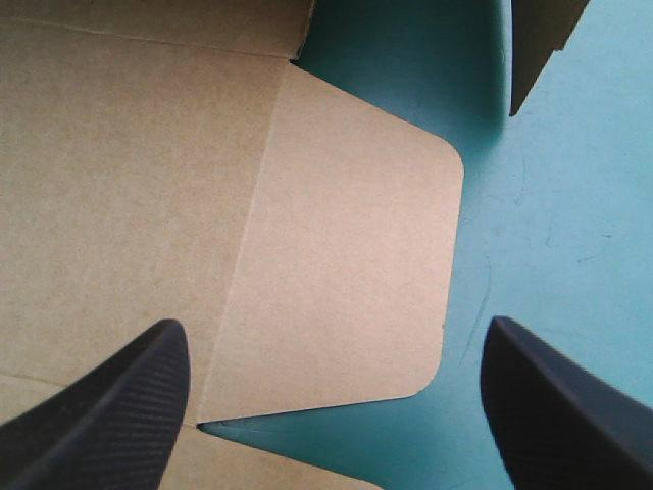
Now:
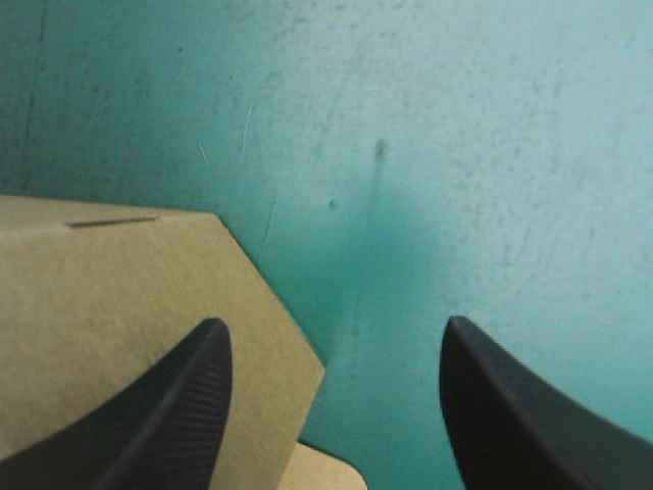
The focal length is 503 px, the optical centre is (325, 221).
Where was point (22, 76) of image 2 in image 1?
out of view
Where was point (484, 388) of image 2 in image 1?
on the gripper
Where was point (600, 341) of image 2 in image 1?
out of view
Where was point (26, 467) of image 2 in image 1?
on the gripper
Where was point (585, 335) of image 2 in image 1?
out of view
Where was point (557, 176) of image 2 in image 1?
out of view
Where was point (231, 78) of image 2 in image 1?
out of view
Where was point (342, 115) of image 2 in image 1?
out of view
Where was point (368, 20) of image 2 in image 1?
out of view
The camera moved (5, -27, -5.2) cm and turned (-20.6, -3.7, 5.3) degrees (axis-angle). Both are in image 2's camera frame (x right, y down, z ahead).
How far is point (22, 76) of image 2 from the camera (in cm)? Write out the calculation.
Match in image 1: out of view, so can't triangulate
Depth ~ 28.1 cm
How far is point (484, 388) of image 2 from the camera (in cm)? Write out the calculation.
Match in image 1: it moves with the camera, so can't triangulate
Depth ~ 9.2 cm
